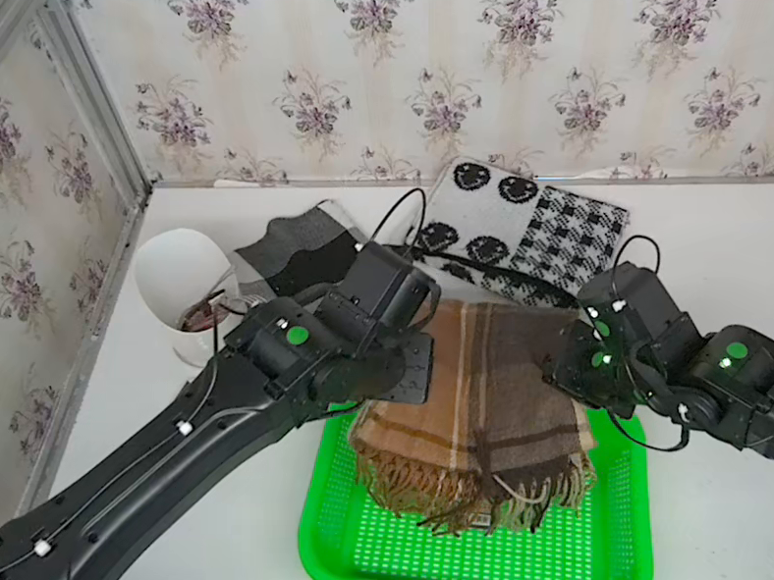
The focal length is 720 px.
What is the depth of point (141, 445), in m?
0.45
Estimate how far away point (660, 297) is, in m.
0.58
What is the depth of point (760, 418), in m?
0.51
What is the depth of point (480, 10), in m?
1.05
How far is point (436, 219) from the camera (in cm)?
112.7
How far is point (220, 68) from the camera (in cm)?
109.6
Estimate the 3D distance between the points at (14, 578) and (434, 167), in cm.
92.8
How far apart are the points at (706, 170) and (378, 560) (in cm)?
85.2
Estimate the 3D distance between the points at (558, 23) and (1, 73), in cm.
73.0
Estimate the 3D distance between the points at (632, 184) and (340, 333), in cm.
83.5
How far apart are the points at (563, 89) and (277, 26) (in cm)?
45.1
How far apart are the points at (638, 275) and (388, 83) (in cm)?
66.9
